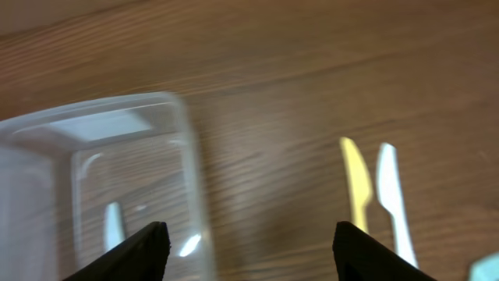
**Question:** To place a caption next to the yellow plastic knife near (357,172) inside the gap between the yellow plastic knife near (357,172) and the gripper, should it sit to the right or left of the yellow plastic knife near (357,172)?
**Answer:** Left

**Question:** If the white plastic knife near (391,197) were pushed to the left in the image, would it end up nearer the photo's centre?
**Answer:** Yes

**Question:** Panning which way, right or left, would carry the yellow plastic knife near (357,172) out of view before it ever reaches the centre?
**Answer:** Left

